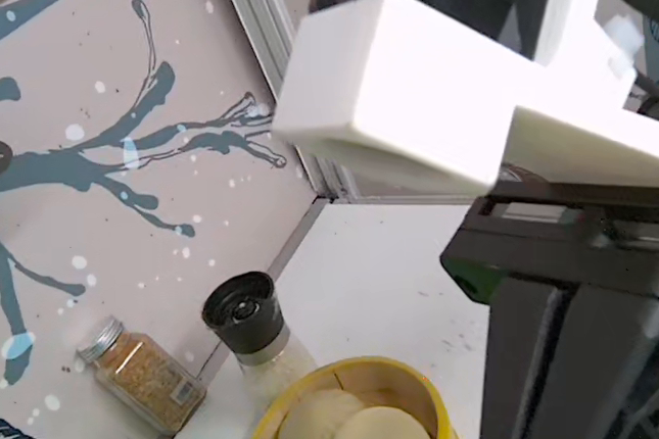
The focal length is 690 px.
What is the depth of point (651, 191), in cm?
15.0
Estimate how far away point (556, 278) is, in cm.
15.0
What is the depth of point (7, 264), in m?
0.586
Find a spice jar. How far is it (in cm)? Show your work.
Position in the image: (132, 364)
Edge pixels: (96, 337), (191, 414)
Apparent size = sqrt((191 - 96)^2 + (414 - 337)^2) = 122 px
Physical size: about 11.1 cm
Depth = focal length * physical size / apparent size = 690 * 11.1 / 122 = 62.8 cm
